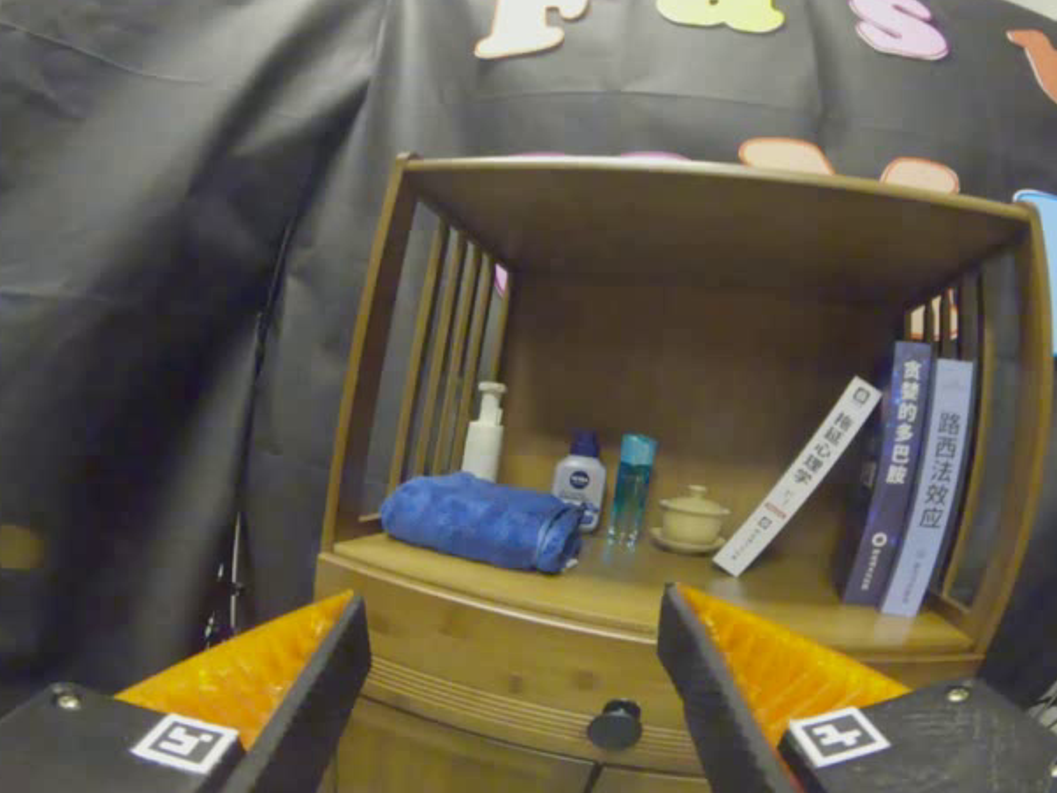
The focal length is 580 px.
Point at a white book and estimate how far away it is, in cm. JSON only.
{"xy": [839, 429], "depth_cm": 48.2}
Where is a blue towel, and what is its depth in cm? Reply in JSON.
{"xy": [503, 526], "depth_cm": 46.2}
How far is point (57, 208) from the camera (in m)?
0.479
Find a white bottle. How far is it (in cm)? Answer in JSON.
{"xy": [481, 451], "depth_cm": 66.8}
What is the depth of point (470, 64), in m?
0.952
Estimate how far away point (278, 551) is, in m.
0.795
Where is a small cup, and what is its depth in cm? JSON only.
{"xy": [692, 512], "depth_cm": 57.9}
